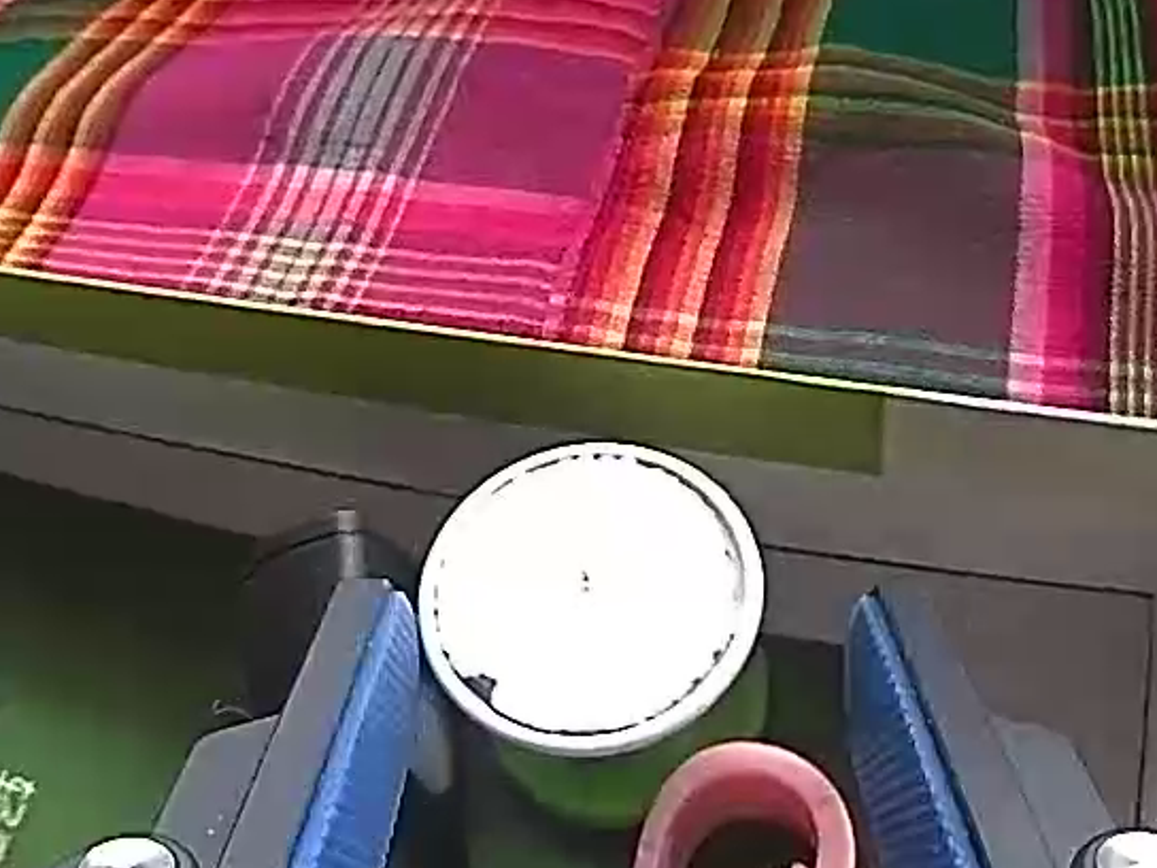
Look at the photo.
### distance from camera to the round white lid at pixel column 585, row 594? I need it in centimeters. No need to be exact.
Looks like 13 centimeters.

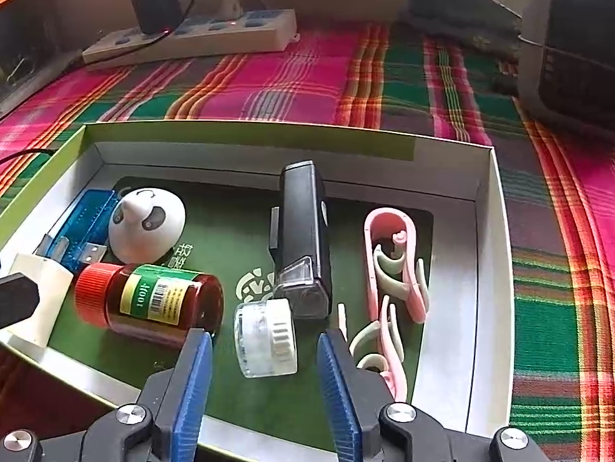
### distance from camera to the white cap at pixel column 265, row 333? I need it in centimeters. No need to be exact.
Looks like 12 centimeters.

